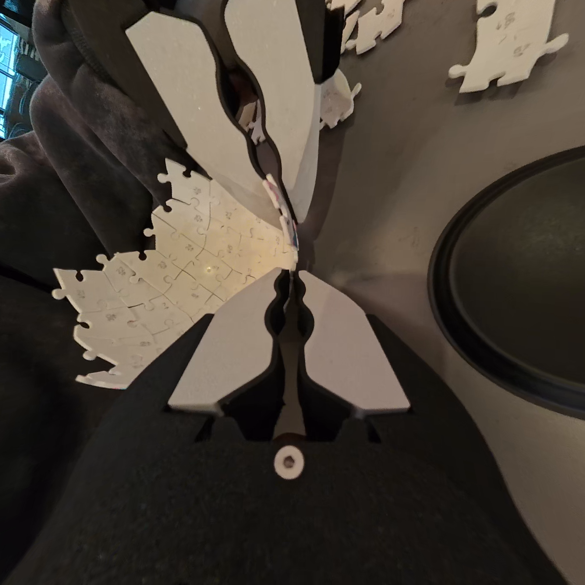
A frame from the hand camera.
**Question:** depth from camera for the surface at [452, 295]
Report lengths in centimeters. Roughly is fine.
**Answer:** ~9 centimeters.

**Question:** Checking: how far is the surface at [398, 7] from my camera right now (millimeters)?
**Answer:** ~142 millimeters.

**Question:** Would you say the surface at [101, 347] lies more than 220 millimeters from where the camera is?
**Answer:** No.

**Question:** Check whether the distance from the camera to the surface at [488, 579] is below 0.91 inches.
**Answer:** No.

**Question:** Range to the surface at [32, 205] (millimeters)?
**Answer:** ~286 millimeters.

